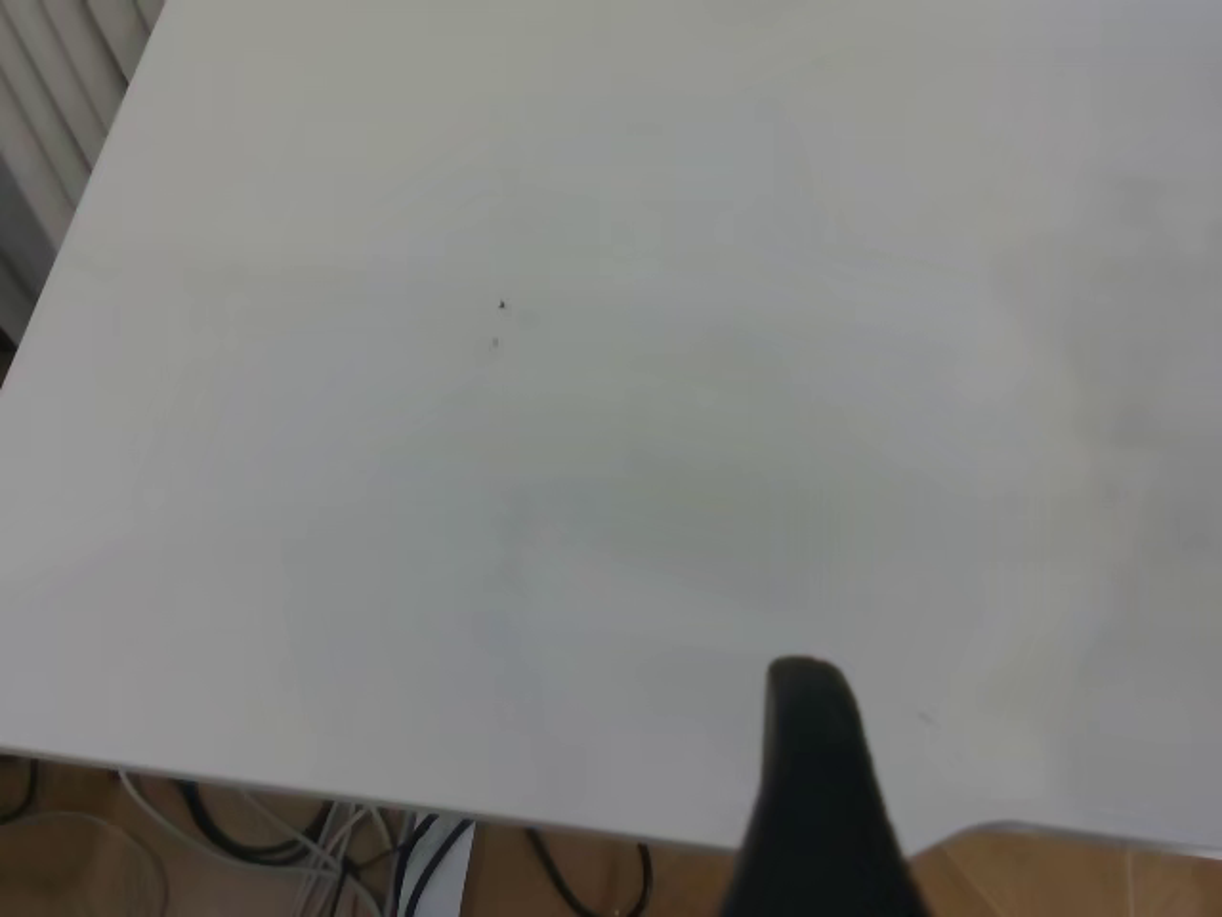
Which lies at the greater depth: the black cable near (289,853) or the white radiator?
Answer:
the black cable
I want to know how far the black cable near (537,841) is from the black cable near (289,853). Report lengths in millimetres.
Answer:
263 millimeters
